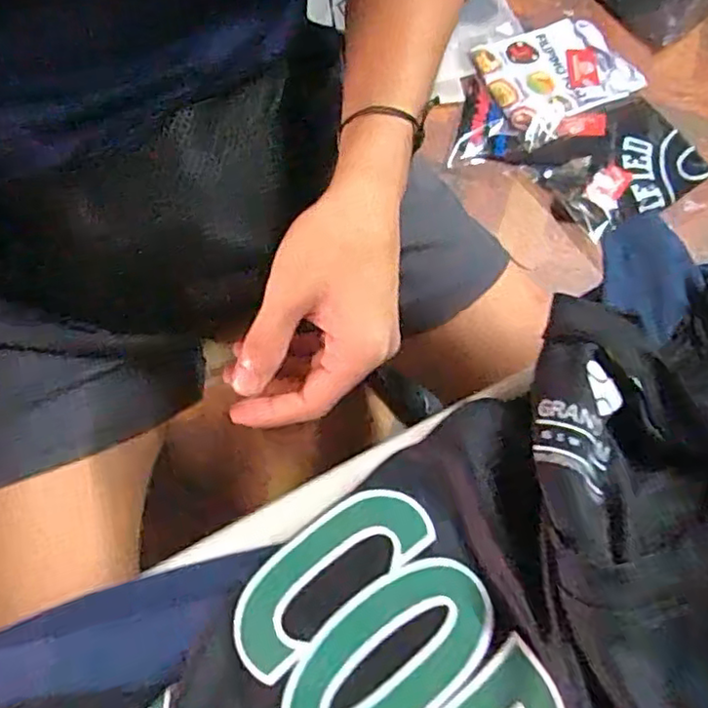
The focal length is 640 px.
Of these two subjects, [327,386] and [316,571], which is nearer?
[316,571]

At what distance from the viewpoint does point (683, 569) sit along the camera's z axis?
263mm

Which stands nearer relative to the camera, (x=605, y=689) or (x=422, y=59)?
(x=605, y=689)

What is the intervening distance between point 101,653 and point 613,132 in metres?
1.098

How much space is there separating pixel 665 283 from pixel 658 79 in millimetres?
1052

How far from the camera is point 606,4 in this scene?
1167mm

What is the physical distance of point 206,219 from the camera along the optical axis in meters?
0.391

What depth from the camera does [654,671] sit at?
24.3 cm

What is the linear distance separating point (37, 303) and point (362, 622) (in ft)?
0.968

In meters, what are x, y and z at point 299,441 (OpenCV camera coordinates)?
(-0.078, 0.122, 0.923)

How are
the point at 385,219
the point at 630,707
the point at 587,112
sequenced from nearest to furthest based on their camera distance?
the point at 630,707, the point at 385,219, the point at 587,112

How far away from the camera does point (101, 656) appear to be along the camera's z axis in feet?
0.887

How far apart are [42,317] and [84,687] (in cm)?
24.0

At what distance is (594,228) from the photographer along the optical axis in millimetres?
1025

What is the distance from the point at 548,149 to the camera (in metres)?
1.060

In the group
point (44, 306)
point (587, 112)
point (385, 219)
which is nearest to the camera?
point (385, 219)

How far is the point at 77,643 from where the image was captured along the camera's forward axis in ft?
0.899

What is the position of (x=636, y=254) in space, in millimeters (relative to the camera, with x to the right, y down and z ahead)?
(153, -55, 348)

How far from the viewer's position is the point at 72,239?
0.395m

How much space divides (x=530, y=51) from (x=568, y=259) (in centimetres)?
39.8

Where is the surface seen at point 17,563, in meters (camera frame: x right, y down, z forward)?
(-0.221, 0.135, 0.426)

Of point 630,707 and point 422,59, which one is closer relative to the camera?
point 630,707
